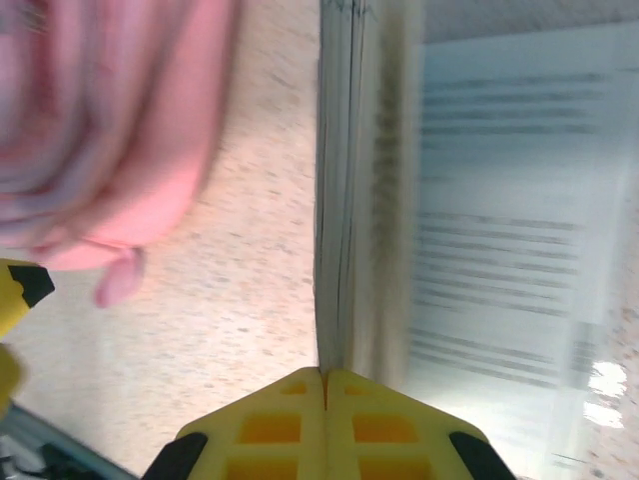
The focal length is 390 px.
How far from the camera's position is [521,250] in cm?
16.4

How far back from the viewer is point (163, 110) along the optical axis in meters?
0.219

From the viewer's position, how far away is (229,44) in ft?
0.720

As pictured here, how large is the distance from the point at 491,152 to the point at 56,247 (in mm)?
273

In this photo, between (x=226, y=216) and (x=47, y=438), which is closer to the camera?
(x=226, y=216)

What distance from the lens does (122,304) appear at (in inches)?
13.90

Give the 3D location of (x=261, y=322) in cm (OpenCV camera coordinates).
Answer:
(-4.0, 5.2, 25.9)

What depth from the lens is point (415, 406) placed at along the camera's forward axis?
0.071 meters

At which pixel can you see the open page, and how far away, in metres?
(499, 200), 0.164 metres

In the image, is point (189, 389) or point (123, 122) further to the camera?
point (189, 389)

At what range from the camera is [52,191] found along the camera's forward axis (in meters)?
0.239

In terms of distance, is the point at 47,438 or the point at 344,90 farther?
the point at 47,438

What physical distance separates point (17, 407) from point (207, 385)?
1.582ft

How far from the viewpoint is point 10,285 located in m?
0.188

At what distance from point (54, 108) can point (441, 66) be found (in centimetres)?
19.9

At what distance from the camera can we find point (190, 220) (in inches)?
10.96

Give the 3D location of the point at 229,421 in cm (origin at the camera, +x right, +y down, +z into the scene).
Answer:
(-1.6, 3.0, 6.7)

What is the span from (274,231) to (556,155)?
0.494 ft
